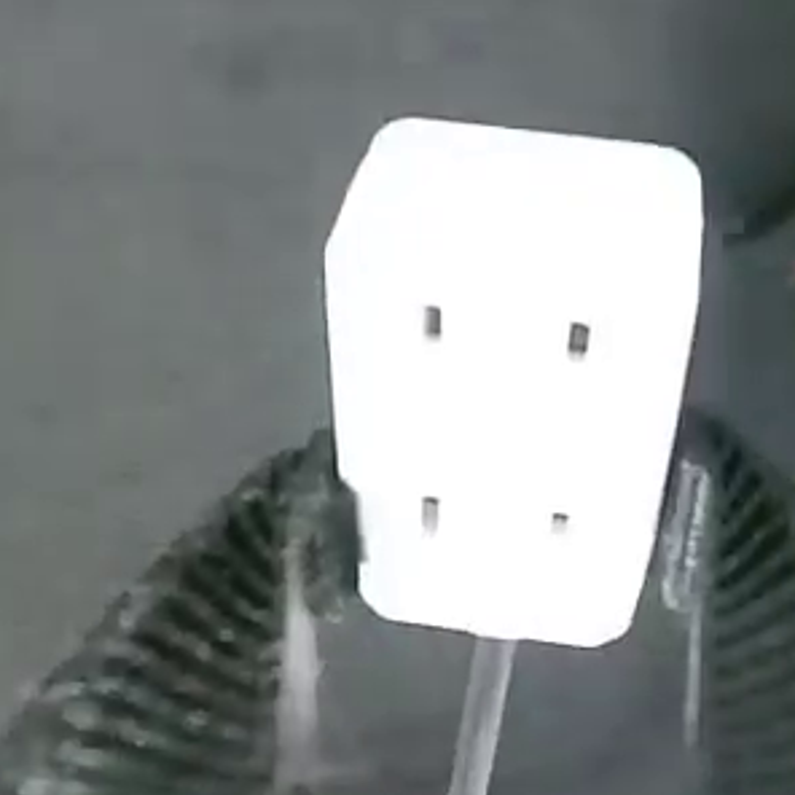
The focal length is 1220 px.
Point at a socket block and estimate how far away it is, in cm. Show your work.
Location: (511, 350)
Edges: (329, 363), (679, 402)
Size in pixels = √((679 − 329)² + (402 − 363)²) = 352 px
Physical size ≈ 3.3 cm
Depth = focal length × physical size / size in pixels = 1220 × 3.3 / 352 = 11.4 cm
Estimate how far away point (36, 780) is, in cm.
8.4
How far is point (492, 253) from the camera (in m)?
0.106
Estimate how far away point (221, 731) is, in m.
0.090
